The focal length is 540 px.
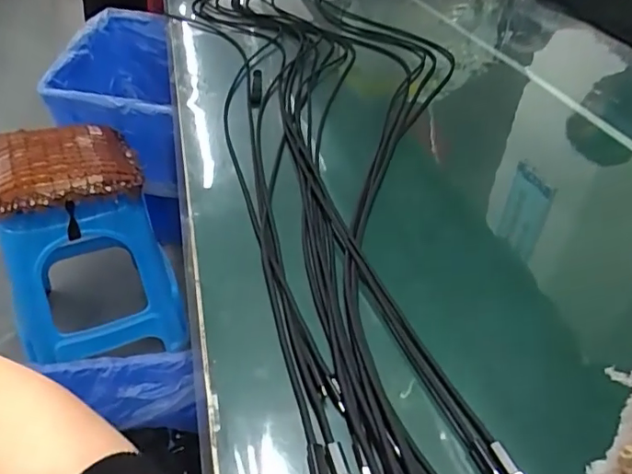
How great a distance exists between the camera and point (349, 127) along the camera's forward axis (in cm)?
107.8

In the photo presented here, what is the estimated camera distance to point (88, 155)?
1005 millimetres

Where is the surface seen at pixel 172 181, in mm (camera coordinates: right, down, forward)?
(-341, -131, 1268)

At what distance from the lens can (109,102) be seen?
1.133 m

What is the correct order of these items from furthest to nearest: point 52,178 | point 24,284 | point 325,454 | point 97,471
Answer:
point 24,284, point 52,178, point 325,454, point 97,471

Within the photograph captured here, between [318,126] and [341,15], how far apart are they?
36.4 centimetres

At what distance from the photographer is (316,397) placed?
1.088 feet

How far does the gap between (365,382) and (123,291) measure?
1231 millimetres

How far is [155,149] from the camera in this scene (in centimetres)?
118.4

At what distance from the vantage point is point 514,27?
1482 mm

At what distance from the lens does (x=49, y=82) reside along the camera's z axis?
1.158 meters

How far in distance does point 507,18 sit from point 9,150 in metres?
1.228

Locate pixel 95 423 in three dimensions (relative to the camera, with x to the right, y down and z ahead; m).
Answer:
(-0.111, 0.094, 0.268)

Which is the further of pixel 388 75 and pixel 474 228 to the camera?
pixel 474 228

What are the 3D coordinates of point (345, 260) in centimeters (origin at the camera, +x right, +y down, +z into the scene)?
(2.4, 2.0, 44.9)

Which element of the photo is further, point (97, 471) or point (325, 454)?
point (325, 454)

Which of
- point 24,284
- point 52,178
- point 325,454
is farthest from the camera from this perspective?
point 24,284

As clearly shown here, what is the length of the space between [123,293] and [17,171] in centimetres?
56.7

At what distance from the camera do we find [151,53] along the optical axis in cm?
136.5

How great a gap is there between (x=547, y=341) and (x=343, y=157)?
3.387 ft

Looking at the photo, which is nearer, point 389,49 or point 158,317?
point 389,49

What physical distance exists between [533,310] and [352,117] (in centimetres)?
98.6

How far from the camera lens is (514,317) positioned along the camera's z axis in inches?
67.00
